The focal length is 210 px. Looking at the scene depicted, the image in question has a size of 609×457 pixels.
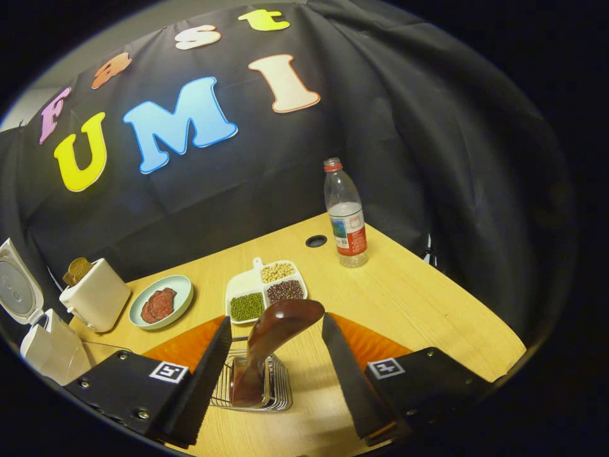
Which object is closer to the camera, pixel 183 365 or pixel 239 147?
pixel 183 365

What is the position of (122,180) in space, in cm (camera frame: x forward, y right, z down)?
(48.0, -62.8, -20.2)

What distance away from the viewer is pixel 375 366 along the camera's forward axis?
0.226ft

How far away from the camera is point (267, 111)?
539 mm

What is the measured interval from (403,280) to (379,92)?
2.069 ft

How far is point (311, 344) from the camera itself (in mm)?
239

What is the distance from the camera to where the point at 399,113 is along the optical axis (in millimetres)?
478

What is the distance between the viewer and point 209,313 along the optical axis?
0.338 meters

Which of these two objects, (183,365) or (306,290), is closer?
(183,365)

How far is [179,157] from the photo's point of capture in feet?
1.717

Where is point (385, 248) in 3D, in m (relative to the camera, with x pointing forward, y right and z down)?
(0.403, 0.172, 0.046)

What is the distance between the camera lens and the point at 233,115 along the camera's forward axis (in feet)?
1.708

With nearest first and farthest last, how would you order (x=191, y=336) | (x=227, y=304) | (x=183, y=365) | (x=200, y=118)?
(x=183, y=365)
(x=191, y=336)
(x=227, y=304)
(x=200, y=118)

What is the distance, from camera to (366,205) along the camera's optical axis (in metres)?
0.666

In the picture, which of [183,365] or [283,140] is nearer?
[183,365]

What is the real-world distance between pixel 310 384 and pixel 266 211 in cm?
57.4

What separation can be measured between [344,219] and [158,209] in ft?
1.988

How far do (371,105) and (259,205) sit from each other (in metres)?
0.542

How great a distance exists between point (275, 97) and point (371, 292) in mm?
664

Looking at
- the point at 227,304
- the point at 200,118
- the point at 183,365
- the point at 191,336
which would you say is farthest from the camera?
the point at 200,118

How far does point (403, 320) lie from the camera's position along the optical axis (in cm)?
23.6

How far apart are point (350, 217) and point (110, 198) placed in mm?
799

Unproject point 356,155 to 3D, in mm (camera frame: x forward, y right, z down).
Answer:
(619, 178, -272)
